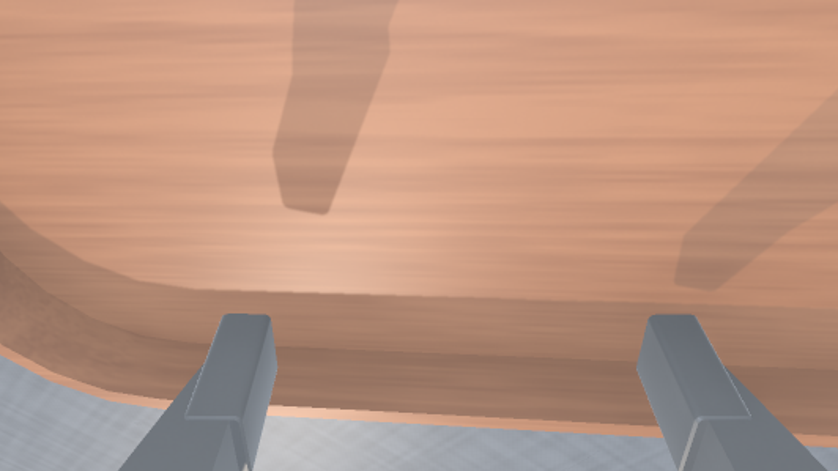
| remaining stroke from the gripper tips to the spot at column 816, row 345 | 0.7 cm. |
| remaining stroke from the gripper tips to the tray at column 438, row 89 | 1.2 cm. |
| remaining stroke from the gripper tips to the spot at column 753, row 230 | 0.7 cm. |
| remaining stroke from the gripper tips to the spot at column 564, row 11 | 0.8 cm. |
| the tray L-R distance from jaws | 0.5 cm left. |
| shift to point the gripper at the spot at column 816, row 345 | 8.4 cm right / 0.8 cm down. |
